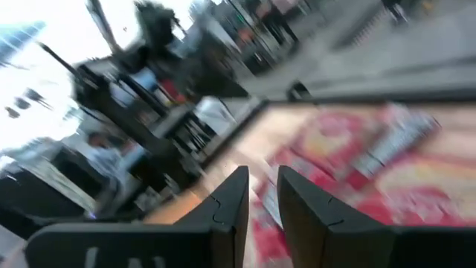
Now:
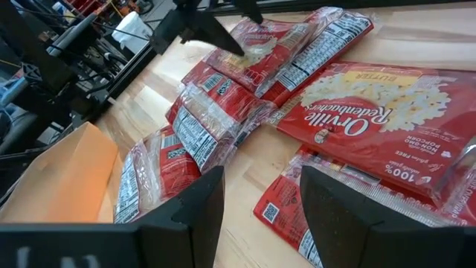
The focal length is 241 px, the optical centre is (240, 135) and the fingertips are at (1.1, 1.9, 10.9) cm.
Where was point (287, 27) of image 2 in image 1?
[359, 124]
